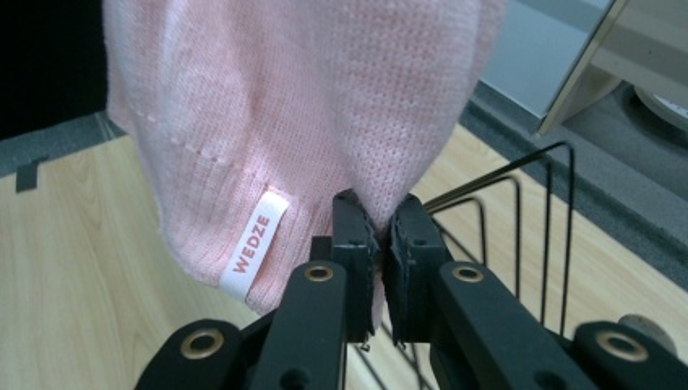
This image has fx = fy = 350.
> depth check: the surface at (244,257) vs the surface at (455,267), which is farther
The surface at (244,257)
> Determine whether the surface at (31,177) is positioned farther from the camera than the surface at (304,41). (yes/no)
Yes
> The surface at (77,96) — depth? I need it in centimeters.
About 123.1cm
> What's the distance from my viewpoint to the surface at (137,129)? I need it in centimeters.
About 14.4cm
> Let me know the depth of the surface at (328,20). I need it in centimeters.
About 8.1cm
> I'm wondering how far the surface at (328,20) is from the surface at (137,129). I need it in centimeters.
About 10.3cm
